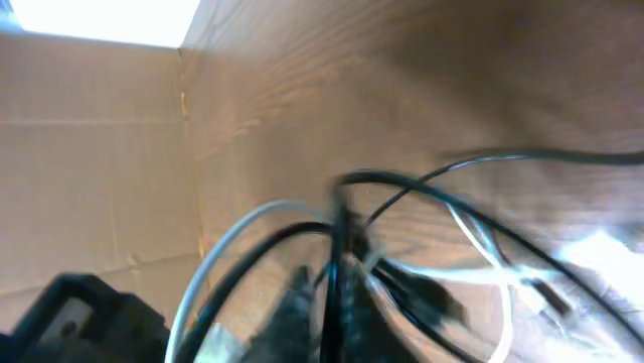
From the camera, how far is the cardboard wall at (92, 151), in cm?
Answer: Roughly 82.3 centimetres.
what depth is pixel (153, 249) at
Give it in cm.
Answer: I'd estimate 88.3 centimetres.
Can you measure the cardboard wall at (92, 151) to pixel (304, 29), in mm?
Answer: I get 714 millimetres.
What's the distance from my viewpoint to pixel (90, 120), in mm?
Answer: About 825 millimetres.
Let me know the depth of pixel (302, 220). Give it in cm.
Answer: 45.1 centimetres from the camera.
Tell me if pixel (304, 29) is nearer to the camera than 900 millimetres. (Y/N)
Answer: Y
